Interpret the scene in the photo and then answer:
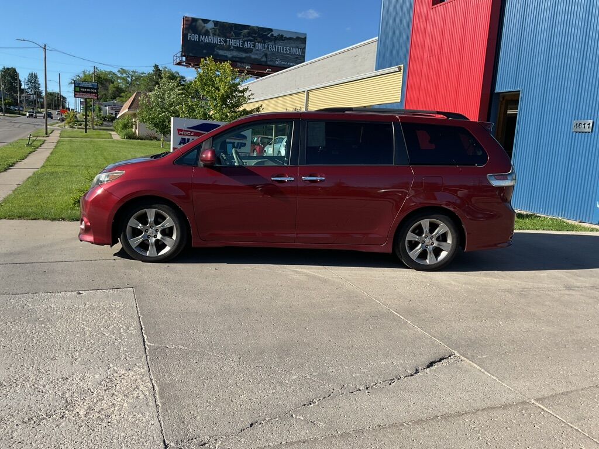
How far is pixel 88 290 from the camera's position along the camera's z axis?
15.7ft

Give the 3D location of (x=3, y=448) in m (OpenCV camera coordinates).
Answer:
(-1.48, 1.12, 2.42)

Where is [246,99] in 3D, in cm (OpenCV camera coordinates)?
(-162, -383, 1478)

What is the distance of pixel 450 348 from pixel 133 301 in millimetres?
2862

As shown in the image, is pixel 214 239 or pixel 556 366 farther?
pixel 214 239

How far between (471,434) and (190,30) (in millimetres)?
64049

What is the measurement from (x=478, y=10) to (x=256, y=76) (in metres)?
53.9

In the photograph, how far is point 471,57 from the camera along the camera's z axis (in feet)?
42.4

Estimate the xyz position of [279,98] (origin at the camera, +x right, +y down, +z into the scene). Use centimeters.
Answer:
(-111, -715, 2748)

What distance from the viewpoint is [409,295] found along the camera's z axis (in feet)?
16.9

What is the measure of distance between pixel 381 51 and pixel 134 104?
58667 millimetres

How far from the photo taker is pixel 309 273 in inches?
227

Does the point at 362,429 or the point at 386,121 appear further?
the point at 386,121

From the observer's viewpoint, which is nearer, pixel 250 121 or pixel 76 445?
pixel 76 445

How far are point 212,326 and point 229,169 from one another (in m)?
2.24

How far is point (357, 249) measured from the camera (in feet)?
19.6

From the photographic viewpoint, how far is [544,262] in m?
7.04

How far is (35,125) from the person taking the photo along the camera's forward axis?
65.4 m

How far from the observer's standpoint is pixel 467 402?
311cm

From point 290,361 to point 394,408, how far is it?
863 mm

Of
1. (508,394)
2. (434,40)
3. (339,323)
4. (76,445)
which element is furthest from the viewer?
(434,40)

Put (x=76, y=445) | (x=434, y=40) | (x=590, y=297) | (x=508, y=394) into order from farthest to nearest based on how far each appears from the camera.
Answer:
(x=434, y=40) > (x=590, y=297) > (x=508, y=394) > (x=76, y=445)

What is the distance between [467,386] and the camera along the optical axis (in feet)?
10.8
